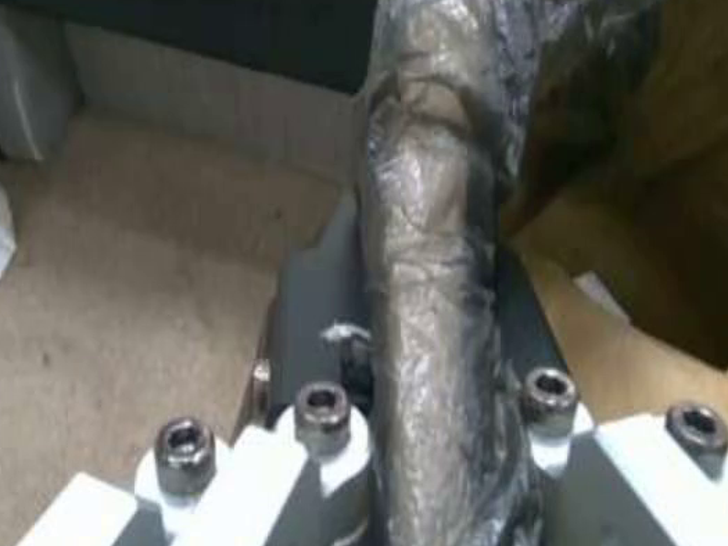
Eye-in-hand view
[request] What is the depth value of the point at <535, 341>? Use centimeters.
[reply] 11.8
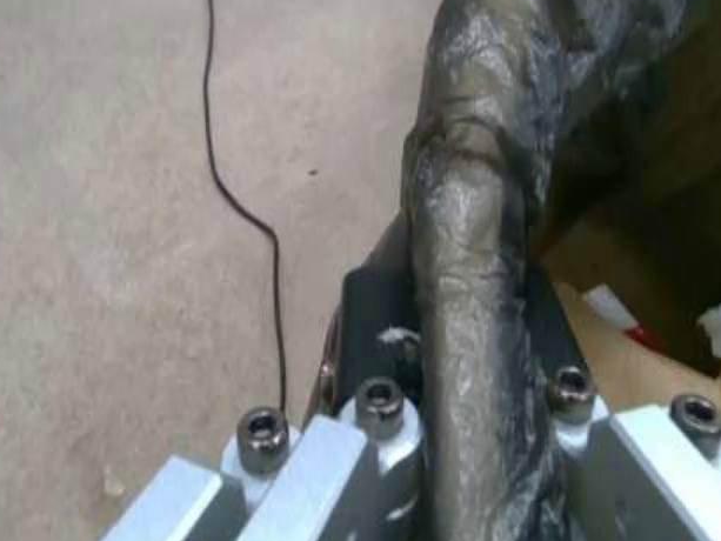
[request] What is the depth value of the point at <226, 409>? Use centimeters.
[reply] 59.3
